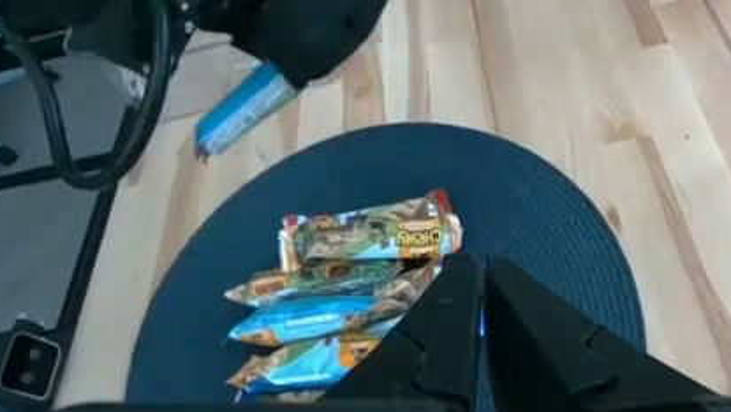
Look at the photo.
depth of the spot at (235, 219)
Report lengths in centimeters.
52
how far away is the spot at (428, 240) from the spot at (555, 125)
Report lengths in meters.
0.16
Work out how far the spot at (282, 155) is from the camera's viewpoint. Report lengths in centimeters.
55
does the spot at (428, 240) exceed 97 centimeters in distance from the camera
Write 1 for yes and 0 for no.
0
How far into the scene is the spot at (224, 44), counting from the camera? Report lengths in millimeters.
666
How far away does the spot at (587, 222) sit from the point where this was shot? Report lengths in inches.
16
